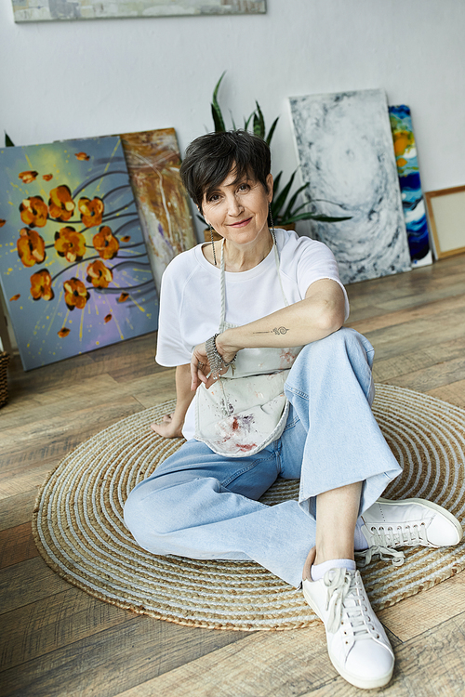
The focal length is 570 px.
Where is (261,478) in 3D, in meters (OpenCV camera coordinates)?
(0.07, 0.32, 1.39)

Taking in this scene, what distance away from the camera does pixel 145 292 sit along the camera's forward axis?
3207 millimetres

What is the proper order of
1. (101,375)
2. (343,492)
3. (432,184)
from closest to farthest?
(343,492), (101,375), (432,184)

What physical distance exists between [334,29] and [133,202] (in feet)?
6.01

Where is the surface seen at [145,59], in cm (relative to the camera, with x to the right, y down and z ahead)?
(-48, -161, 314)

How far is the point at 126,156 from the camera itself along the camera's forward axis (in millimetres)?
3148

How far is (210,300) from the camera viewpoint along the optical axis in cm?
139

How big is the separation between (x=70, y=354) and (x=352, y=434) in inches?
86.6

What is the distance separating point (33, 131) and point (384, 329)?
2.05m

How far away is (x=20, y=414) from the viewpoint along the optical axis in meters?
2.27

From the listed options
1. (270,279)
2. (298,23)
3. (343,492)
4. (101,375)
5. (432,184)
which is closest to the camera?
(343,492)

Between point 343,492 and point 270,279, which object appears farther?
point 270,279

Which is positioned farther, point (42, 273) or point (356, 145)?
point (356, 145)

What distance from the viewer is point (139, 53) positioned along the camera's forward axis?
3123mm

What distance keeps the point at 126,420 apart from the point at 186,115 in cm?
205

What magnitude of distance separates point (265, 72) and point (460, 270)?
5.83 feet

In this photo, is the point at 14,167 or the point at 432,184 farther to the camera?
the point at 432,184

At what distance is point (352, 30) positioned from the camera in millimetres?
3748

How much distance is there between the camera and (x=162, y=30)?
3154mm

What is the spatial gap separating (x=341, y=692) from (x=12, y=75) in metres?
3.03

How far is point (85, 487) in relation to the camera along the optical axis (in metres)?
1.65

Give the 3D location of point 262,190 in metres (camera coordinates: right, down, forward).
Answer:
(0.07, -0.35, 1.25)

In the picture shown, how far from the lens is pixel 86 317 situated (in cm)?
300
